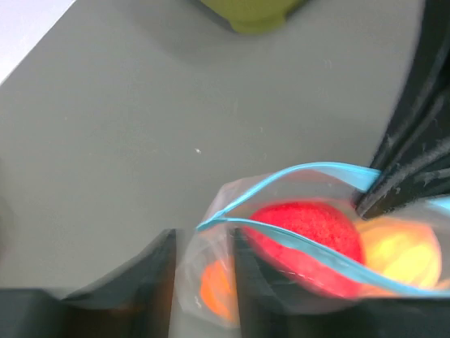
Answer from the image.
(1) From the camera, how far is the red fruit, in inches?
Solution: roughly 6.7 inches
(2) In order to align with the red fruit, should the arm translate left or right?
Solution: right
